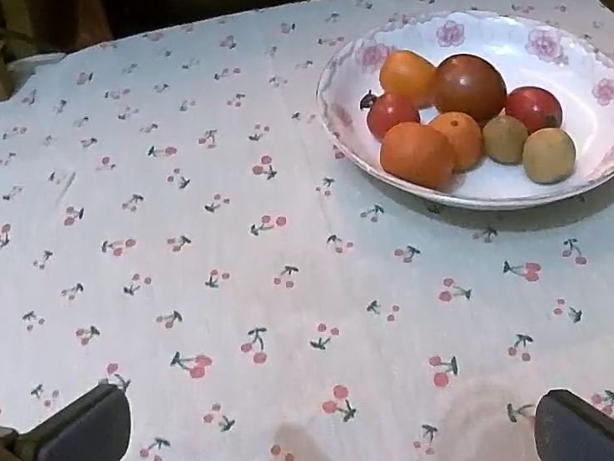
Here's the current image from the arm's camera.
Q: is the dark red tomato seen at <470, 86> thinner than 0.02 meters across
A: No.
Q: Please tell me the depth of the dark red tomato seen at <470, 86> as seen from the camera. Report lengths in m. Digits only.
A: 0.317
